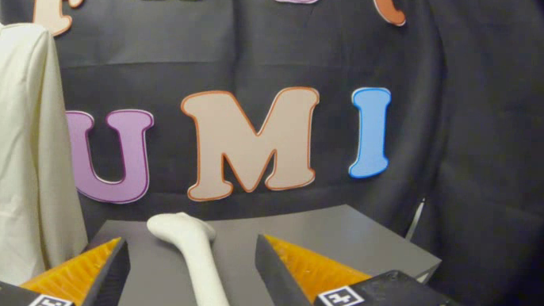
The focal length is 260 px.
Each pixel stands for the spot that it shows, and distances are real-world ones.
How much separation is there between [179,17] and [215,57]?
0.518 ft

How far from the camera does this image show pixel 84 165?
1.782ft

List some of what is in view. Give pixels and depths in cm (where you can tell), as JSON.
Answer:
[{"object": "thin cable", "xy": [417, 217]}, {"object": "grey table", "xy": [363, 242], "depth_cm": 43.0}]

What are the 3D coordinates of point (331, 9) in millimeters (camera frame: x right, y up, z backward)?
(216, 469, -639)

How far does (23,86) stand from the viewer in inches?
7.05

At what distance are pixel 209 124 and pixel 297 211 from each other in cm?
39.1

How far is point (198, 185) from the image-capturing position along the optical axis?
2.103ft

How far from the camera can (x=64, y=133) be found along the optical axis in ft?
0.875

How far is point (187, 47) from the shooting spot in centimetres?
55.0

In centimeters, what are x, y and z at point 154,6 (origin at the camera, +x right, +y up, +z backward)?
(-27.6, 43.3, -50.0)

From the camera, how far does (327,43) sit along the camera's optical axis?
654 mm

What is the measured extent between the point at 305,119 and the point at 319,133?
6.4 cm

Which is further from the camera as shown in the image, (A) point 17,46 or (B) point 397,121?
(B) point 397,121

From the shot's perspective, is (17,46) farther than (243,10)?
No

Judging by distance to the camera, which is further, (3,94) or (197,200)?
(197,200)

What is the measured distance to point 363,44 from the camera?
68.9 centimetres

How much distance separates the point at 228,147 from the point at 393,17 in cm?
76.9

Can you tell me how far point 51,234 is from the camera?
0.780 ft
